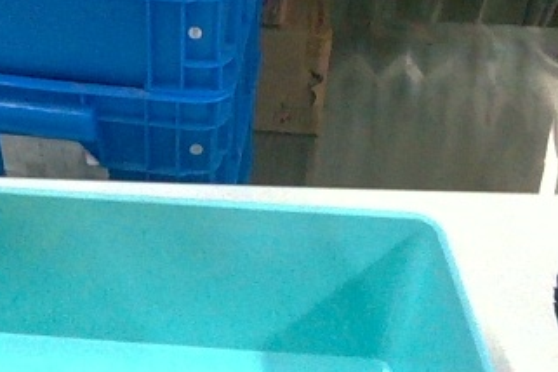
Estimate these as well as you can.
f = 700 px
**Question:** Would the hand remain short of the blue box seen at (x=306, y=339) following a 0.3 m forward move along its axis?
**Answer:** No.

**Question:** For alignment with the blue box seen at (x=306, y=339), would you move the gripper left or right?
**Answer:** Right.

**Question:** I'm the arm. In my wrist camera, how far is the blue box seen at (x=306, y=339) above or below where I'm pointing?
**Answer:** Down: 0.239 m.

